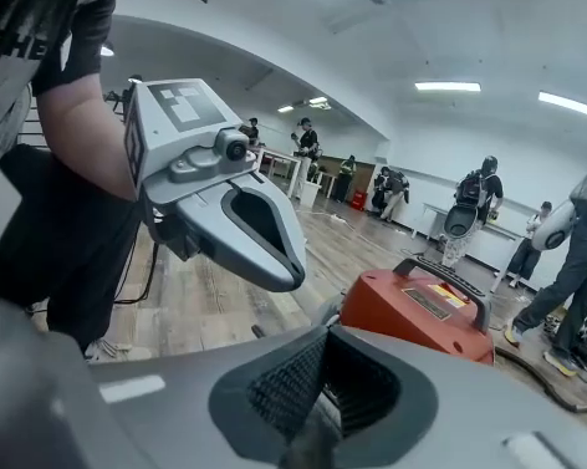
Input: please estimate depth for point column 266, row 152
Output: That's 293.1 cm.
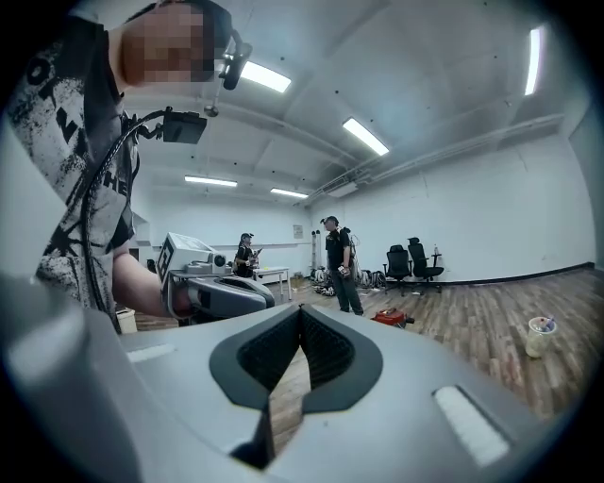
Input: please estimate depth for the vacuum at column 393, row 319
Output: That's 106.6 cm.
